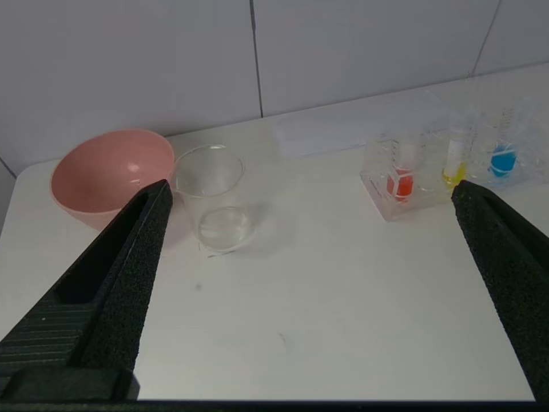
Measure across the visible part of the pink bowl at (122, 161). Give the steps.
True size ≈ 14.6 cm
Edges: (62, 208), (159, 135)
Apparent size = √((159 − 62)² + (208 − 135)²) = 121 px
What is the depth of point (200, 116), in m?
0.592
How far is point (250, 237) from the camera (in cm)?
46.7
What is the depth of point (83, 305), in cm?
7.4
